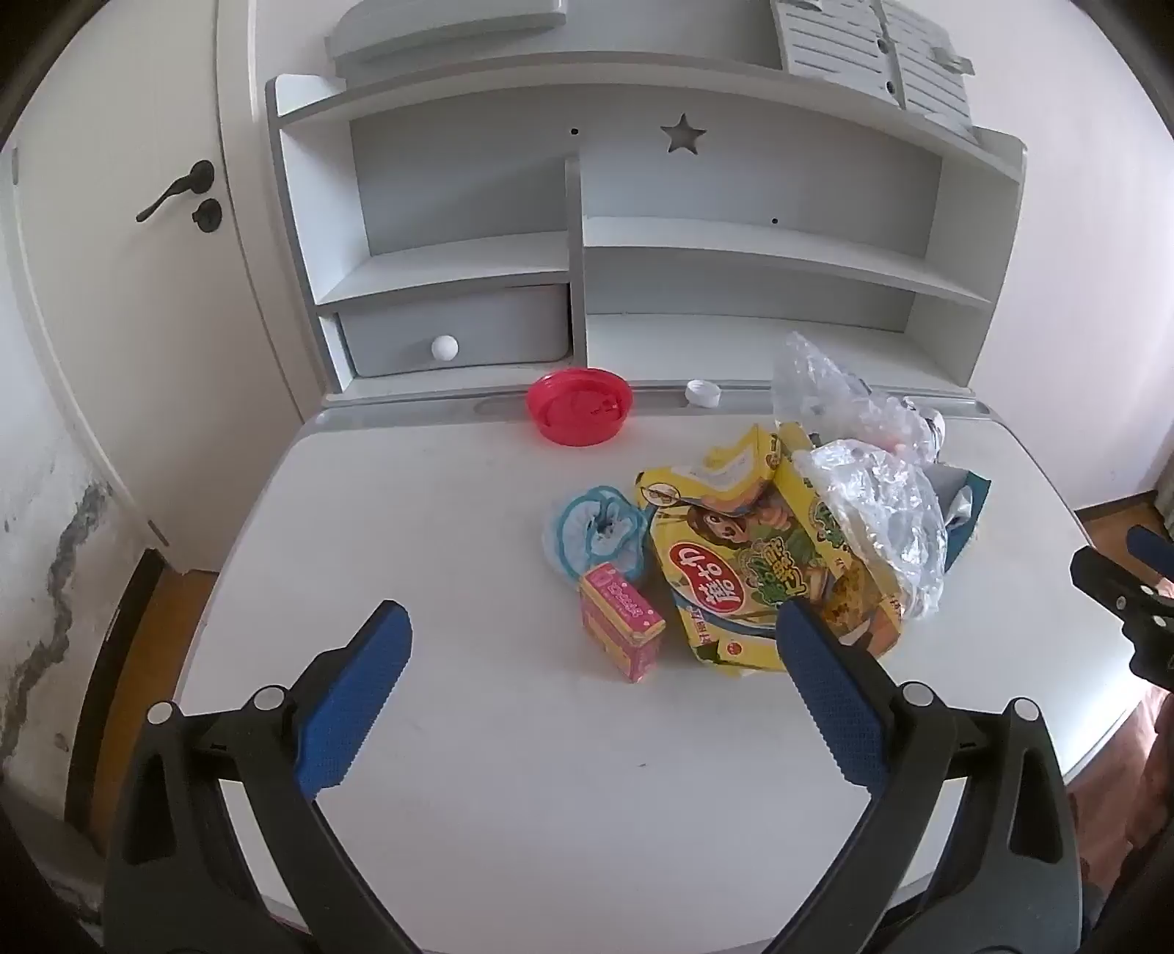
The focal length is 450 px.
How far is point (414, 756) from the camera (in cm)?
17.9
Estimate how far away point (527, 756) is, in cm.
18.3
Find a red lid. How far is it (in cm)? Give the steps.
Location: (580, 405)
Edges: (525, 407), (632, 407)
Span in the image = 632 − 525 = 107 px
Physical span ≈ 8.4 cm
Distance = focal length × physical span ÷ span in the image = 450 × 8.4 ÷ 107 = 35.3 cm
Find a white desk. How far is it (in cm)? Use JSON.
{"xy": [441, 528], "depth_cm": 28.6}
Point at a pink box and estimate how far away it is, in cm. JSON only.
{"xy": [623, 621], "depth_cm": 18.2}
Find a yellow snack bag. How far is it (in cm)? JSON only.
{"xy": [742, 580], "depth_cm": 20.4}
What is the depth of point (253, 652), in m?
0.21
